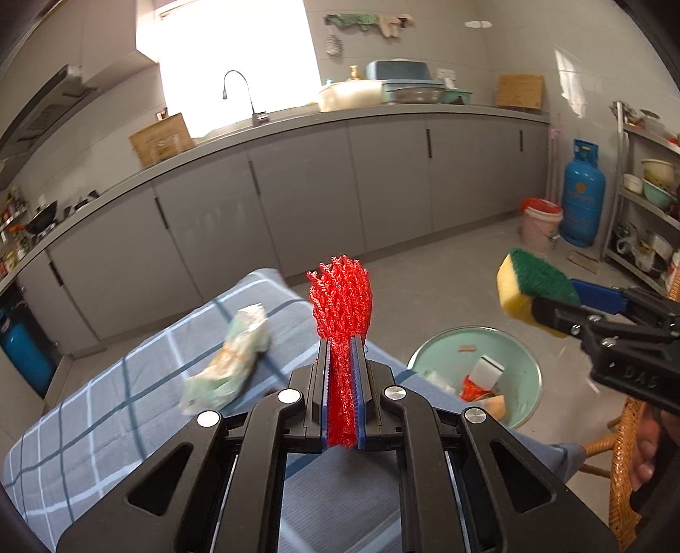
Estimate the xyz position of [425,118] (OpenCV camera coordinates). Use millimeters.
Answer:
(418, -755, 1030)

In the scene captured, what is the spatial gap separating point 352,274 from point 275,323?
0.237 meters

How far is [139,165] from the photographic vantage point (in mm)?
1149

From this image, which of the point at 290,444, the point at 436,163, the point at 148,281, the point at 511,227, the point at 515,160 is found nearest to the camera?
the point at 290,444

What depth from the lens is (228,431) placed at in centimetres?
6.8

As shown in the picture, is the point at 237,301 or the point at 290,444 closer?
the point at 290,444

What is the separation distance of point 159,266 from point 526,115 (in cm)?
228.3

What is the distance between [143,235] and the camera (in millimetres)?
914

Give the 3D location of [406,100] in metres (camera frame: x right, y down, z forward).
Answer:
(0.338, -0.876, 1.046)

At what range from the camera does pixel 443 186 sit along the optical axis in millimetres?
1244

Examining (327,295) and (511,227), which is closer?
(327,295)

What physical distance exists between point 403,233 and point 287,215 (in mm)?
605

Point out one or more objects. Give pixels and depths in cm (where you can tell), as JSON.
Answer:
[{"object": "blue checked cloth", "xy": [85, 421]}, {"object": "pale green basin", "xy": [531, 400], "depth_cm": 28.4}]

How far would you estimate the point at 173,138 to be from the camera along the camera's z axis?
3.514 feet

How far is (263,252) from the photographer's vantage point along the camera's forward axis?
1145mm

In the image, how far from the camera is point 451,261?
1268mm

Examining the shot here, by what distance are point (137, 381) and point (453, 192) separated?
150.0cm

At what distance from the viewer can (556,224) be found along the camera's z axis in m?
1.033
